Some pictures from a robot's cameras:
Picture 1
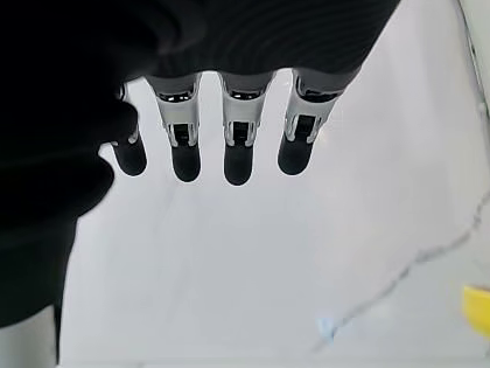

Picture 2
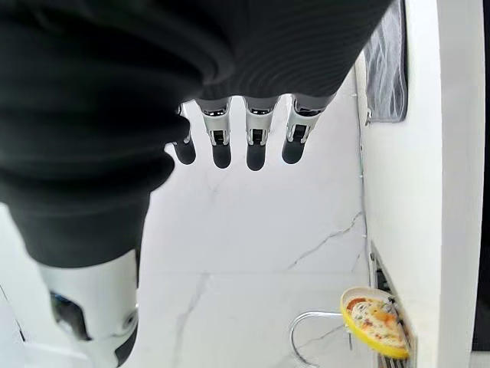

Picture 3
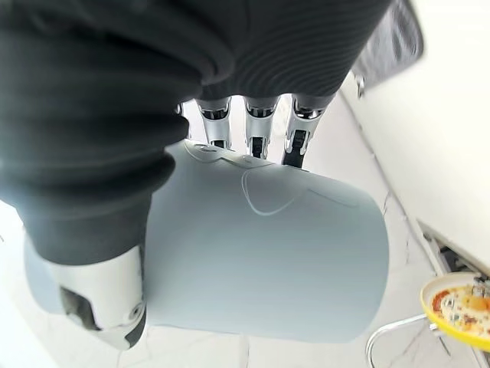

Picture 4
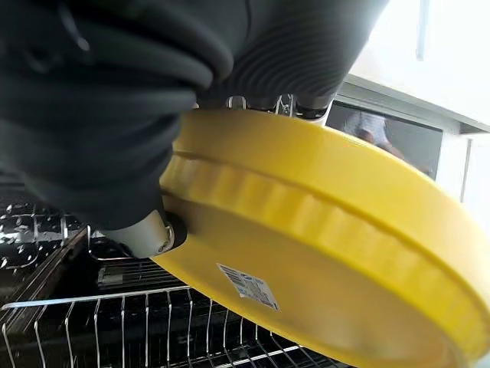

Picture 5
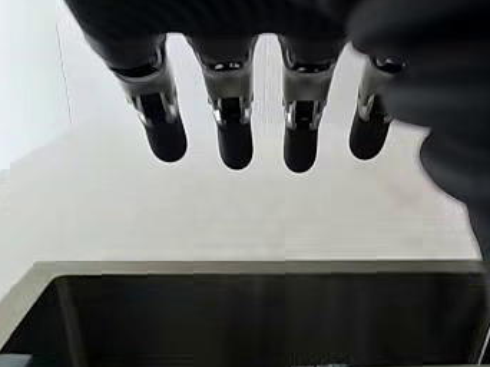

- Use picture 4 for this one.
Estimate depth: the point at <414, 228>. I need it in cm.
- 7.2 cm
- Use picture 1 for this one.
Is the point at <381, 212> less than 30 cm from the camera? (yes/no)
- no
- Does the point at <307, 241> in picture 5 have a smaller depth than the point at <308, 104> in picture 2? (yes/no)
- no
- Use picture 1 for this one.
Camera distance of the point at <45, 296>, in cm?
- 6.1 cm
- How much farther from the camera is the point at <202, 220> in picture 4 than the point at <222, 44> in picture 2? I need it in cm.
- 3.6 cm
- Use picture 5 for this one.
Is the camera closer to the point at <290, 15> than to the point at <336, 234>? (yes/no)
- yes
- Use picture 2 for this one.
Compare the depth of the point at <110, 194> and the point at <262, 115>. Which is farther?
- the point at <262, 115>
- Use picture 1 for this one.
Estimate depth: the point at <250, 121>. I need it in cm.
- 16.4 cm
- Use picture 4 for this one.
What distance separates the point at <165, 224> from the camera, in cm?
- 9.8 cm
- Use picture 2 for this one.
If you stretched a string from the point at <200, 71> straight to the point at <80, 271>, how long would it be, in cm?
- 6.2 cm
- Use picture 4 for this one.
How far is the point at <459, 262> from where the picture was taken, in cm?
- 7.3 cm
